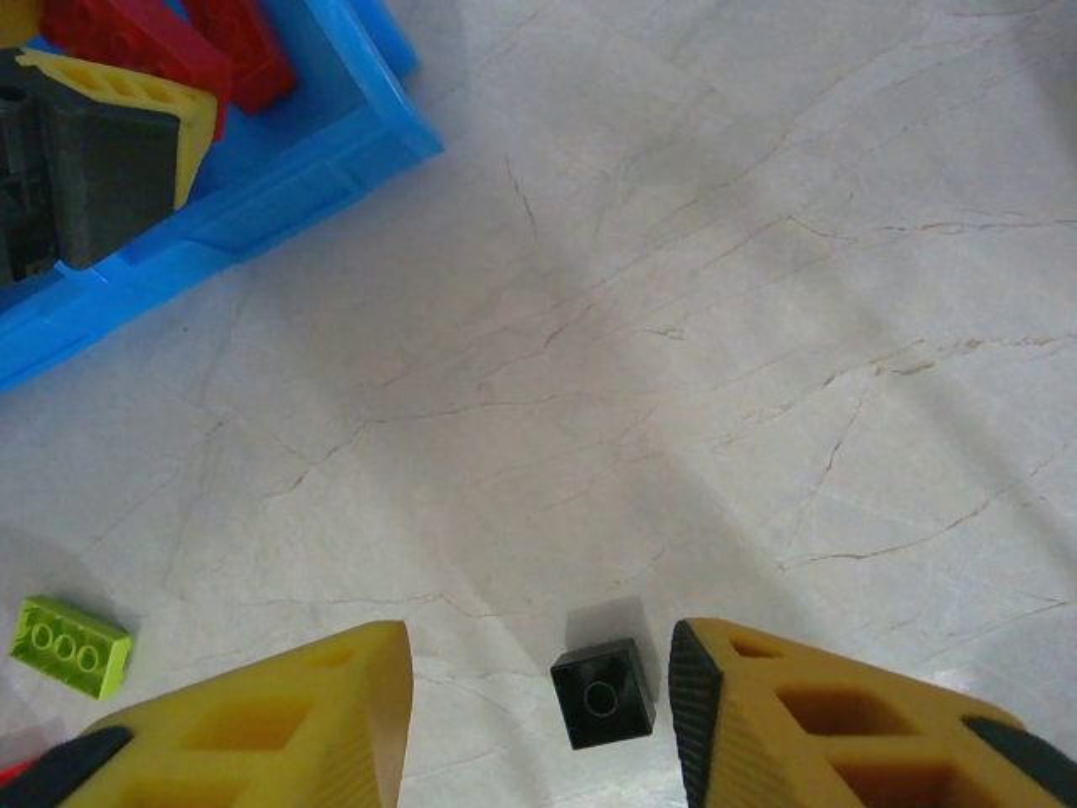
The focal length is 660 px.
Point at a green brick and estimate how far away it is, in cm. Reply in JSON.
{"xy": [64, 643], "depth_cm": 33.5}
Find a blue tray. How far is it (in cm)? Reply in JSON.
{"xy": [293, 164], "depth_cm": 26.3}
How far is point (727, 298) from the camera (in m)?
0.269
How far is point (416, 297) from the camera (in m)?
0.306
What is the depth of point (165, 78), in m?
0.217
